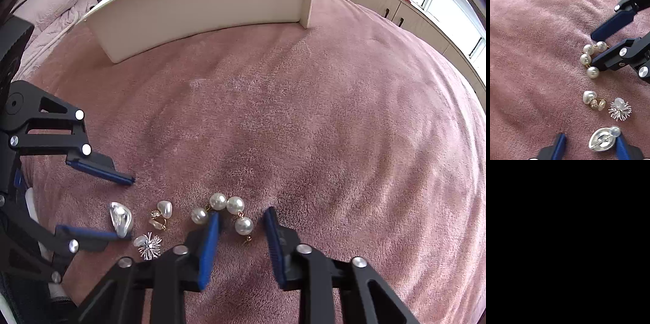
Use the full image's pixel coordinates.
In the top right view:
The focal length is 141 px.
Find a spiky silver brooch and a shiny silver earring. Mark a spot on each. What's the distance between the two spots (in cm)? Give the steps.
Spiky silver brooch: pixel (620, 111), depth ≈ 12.3 cm
Shiny silver earring: pixel (602, 142), depth ≈ 11.2 cm
Gap across the image ≈ 3.0 cm
Depth gap = 12.3 - 11.2 = 1.1 cm
Distance = sqrt(gap across the image^2 + depth gap^2) = sqrt(3.0^2 + 1.1^2) = 3.2 cm
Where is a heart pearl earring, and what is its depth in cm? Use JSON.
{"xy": [594, 99], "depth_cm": 12.5}
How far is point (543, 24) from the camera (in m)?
0.149
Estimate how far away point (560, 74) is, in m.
0.134
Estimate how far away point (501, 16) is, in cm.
15.7
